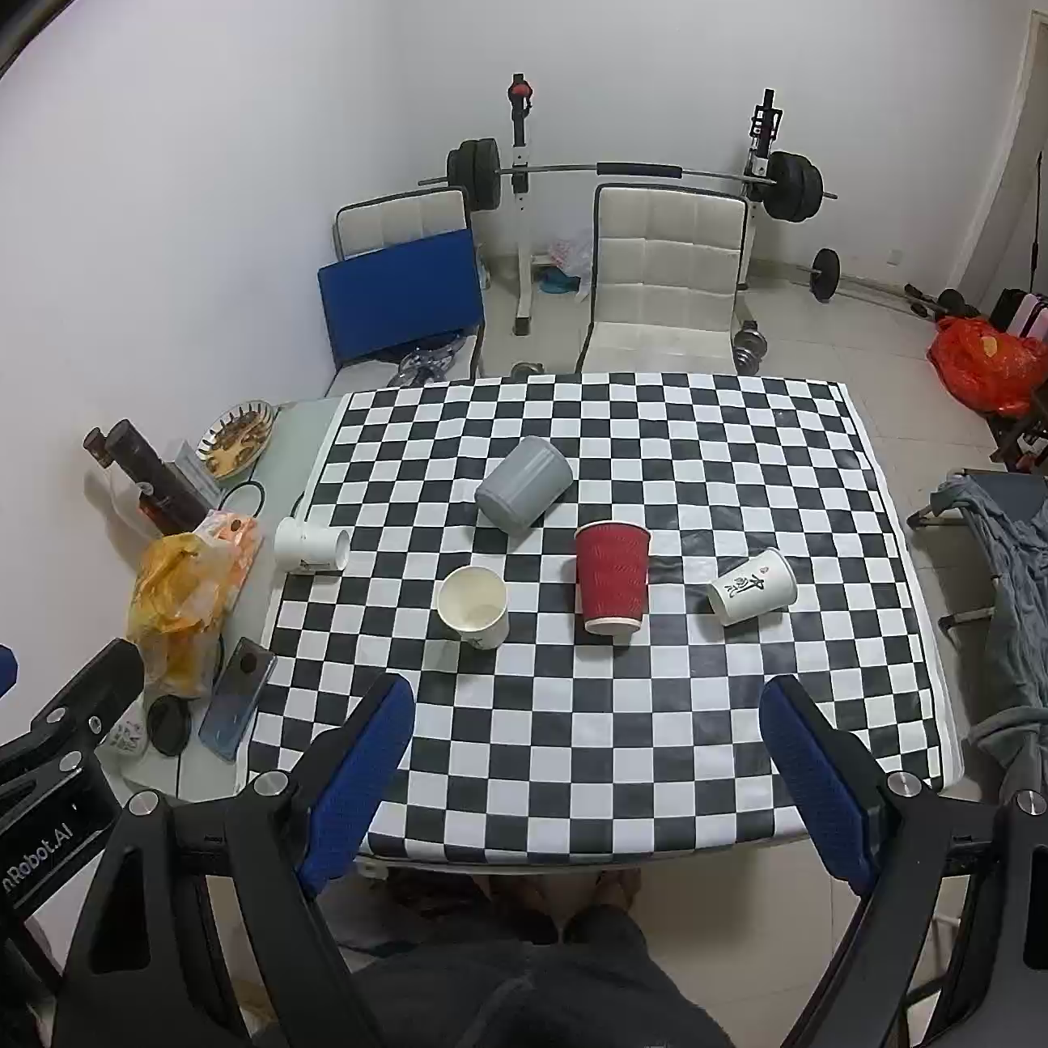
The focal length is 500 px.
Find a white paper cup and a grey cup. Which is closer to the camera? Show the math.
White paper cup: pixel (473, 605), depth ≈ 51.3 cm
Grey cup: pixel (525, 485), depth ≈ 59.7 cm
Depths: 51.3 < 59.7
Answer: white paper cup
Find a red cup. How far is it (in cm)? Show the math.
Location: (612, 586)
Edge pixels: (609, 636), (613, 521)
Size in the image = √((613 - 609)² + (636 - 521)²) = 115 px
Physical size ≈ 12.6 cm
Distance = focal length × physical size / size in the image = 500 × 12.6 / 115 = 54.8 cm
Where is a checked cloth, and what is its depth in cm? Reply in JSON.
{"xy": [590, 765], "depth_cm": 50.1}
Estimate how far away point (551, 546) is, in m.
0.637
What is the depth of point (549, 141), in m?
1.631
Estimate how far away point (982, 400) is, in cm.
175.9
